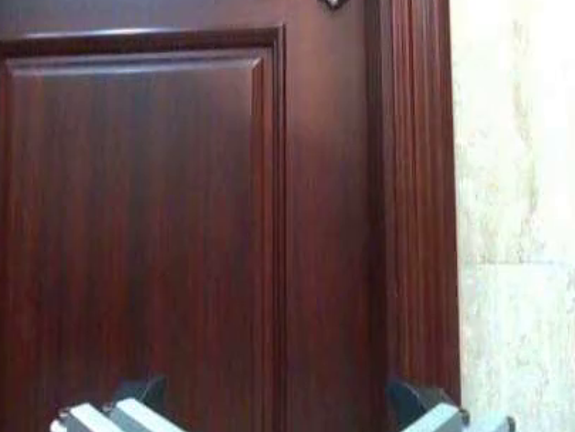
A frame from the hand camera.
Pixel column 472, row 247 closer than 0.9 m to the lens?
A) No B) Yes

B) Yes

Can you tell how far pixel column 31, row 328 is from the camera?
A) 2.225 m B) 0.631 m C) 1.185 m

B) 0.631 m

Tell me how far into the scene pixel column 303, row 124 sits, measured from the camera.
A) 0.971 m B) 2.115 m C) 1.433 m D) 0.658 m

D) 0.658 m

How far is pixel column 470, row 147 from where the picture was taken?
A) 0.556 m B) 0.808 m

A) 0.556 m

Which one's nearer, pixel column 276, row 17 or pixel column 477, row 88?
A) pixel column 276, row 17 B) pixel column 477, row 88

B) pixel column 477, row 88

Is pixel column 2, row 185 in excess of 0.47 m from the lens?
A) Yes B) No

A) Yes

What distance is there between pixel column 472, row 247 and pixel column 2, row 185?
A) 0.639 m B) 0.417 m

A) 0.639 m

